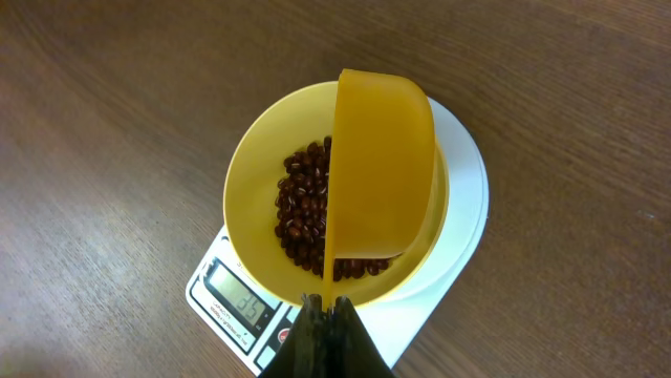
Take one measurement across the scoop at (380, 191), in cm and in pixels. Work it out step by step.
True size ≈ 3.1 cm
Endpoints: (329, 187), (429, 195)
Apparent size = sqrt((429 - 329)^2 + (195 - 187)^2) = 100 px
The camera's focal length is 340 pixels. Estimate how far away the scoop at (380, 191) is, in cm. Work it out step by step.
Depth = focal length * true size / apparent size = 340 * 3.1 / 100 = 10.5 cm
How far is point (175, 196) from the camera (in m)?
0.304
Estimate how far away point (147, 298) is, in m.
0.288
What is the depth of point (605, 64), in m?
0.230
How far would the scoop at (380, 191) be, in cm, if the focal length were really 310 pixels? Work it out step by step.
Depth = focal length * true size / apparent size = 310 * 3.1 / 100 = 9.6 cm
